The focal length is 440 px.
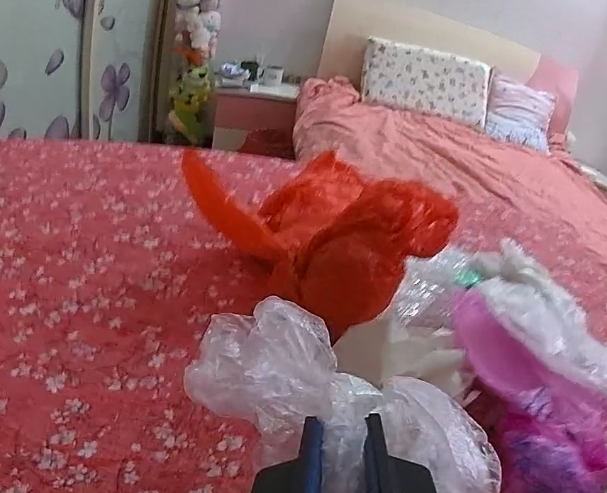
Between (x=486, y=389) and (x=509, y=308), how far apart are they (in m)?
0.052

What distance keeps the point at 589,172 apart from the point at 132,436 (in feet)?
8.934

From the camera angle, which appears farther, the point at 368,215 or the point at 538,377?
the point at 368,215

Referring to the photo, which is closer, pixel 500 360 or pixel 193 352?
pixel 500 360

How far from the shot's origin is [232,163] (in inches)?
18.84

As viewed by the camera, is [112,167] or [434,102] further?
[434,102]

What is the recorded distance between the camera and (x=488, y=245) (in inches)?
16.69

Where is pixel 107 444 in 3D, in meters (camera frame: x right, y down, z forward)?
(-0.095, 0.089, 0.176)

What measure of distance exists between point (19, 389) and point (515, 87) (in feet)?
8.099

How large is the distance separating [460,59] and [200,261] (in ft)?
7.000

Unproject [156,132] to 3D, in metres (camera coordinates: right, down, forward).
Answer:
(-0.833, -0.665, 2.340)

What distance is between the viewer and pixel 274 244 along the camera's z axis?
27.7cm

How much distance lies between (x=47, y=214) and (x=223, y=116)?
179.7 centimetres

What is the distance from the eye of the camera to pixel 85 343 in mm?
226

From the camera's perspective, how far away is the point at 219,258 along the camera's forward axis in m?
0.319

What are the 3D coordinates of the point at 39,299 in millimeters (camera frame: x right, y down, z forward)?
(-174, 27, 249)

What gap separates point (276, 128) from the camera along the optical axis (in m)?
2.031

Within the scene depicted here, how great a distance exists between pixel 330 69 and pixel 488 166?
98.3 centimetres

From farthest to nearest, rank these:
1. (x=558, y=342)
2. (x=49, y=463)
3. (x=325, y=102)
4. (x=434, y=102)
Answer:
1. (x=434, y=102)
2. (x=325, y=102)
3. (x=558, y=342)
4. (x=49, y=463)

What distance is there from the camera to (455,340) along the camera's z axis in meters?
0.196

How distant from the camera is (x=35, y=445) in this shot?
0.165 m

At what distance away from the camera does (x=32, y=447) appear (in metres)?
0.164

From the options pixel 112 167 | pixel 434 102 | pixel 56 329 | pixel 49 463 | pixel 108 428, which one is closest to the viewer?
pixel 49 463
